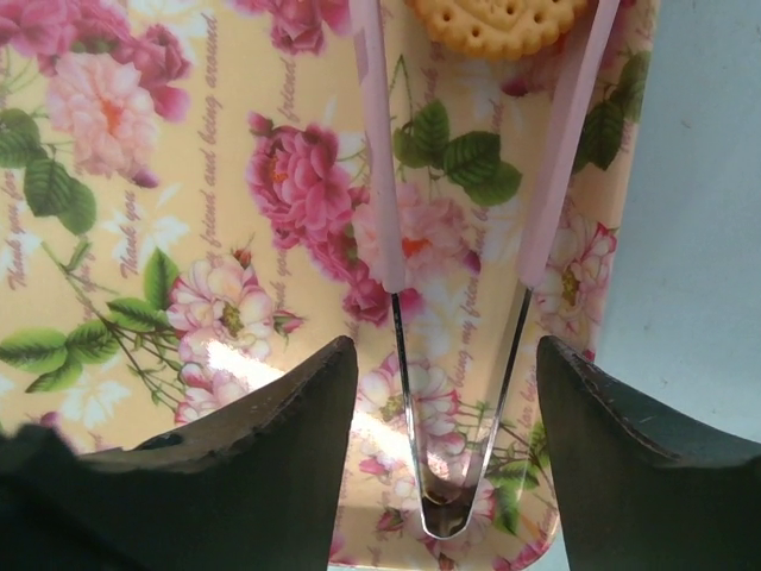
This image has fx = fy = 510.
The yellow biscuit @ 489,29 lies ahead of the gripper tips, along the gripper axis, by 4.3cm.
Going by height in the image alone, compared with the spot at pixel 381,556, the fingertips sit higher.
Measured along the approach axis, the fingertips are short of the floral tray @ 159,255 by 2.1cm.
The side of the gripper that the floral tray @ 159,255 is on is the left.
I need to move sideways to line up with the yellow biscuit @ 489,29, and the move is 1.1cm right.
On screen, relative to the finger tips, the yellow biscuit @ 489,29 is higher.
